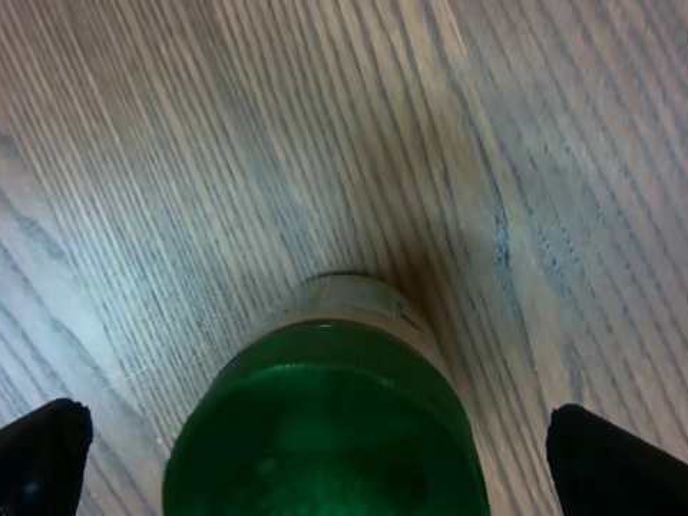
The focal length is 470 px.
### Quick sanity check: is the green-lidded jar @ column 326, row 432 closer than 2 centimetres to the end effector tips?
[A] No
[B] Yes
B

